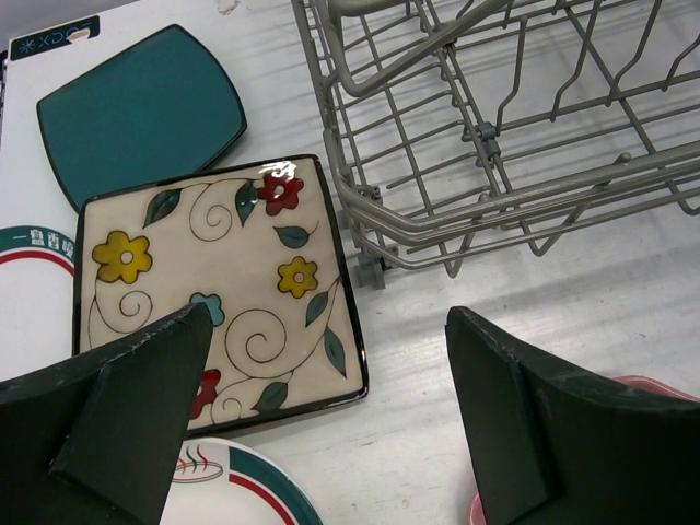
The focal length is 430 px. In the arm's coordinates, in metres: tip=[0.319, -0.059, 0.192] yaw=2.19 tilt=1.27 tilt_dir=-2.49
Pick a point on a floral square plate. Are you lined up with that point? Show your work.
Floral square plate: at (242, 241)
Spot straight below the gripper: (362, 379)
Error right in the image ≈ -0.097 m
Error up in the image ≈ 0.111 m
Image right, in the arm's axes = (cos(yaw), sin(yaw)) = (cos(2.19), sin(2.19)) = (-0.580, 0.814)
Image up, in the arm's axes = (-sin(yaw), cos(yaw)) = (-0.814, -0.580)
Move = error right * image right + error up * image up = -0.097 * (-0.580, 0.814) + 0.111 * (-0.814, -0.580) = (-0.034, -0.143) m
Goal = tip + move = (0.319, -0.059) + (-0.034, -0.143) = (0.285, -0.202) m
Distance to move = sqrt((-0.034)^2 + (-0.143)^2) = 0.147 m
Lined up (within 0.02 m)? 0.147 >= 0.02, so no
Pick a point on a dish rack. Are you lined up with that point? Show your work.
Dish rack: at (492, 125)
Spot straight below the gripper: (362, 379)
Error right in the image ≈ 0.110 m
Error up in the image ≈ 0.197 m
Image right, in the arm's axes = (cos(yaw), sin(yaw)) = (cos(2.19), sin(2.19)) = (-0.580, 0.814)
Image up, in the arm's axes = (-sin(yaw), cos(yaw)) = (-0.814, -0.580)
Move = error right * image right + error up * image up = 0.110 * (-0.580, 0.814) + 0.197 * (-0.814, -0.580) = (-0.224, -0.025) m
Goal = tip + move = (0.319, -0.059) + (-0.224, -0.025) = (0.095, -0.084) m
Distance to move = sqrt((-0.224)^2 + (-0.025)^2) = 0.225 m
Lined up (within 0.02 m)? 0.225 >= 0.02, so no
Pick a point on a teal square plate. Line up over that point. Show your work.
Teal square plate: at (151, 115)
Spot straight below the gripper: (362, 379)
Error right in the image ≈ -0.198 m
Error up in the image ≈ 0.244 m
Image right, in the arm's axes = (cos(yaw), sin(yaw)) = (cos(2.19), sin(2.19)) = (-0.580, 0.814)
Image up, in the arm's axes = (-sin(yaw), cos(yaw)) = (-0.814, -0.580)
Move = error right * image right + error up * image up = -0.198 * (-0.580, 0.814) + 0.244 * (-0.814, -0.580) = (-0.084, -0.303) m
Goal = tip + move = (0.319, -0.059) + (-0.084, -0.303) = (0.235, -0.362) m
Distance to move = sqrt((-0.084)^2 + (-0.303)^2) = 0.314 m
Already lined up (within 0.02 m)? 0.314 >= 0.02, so no
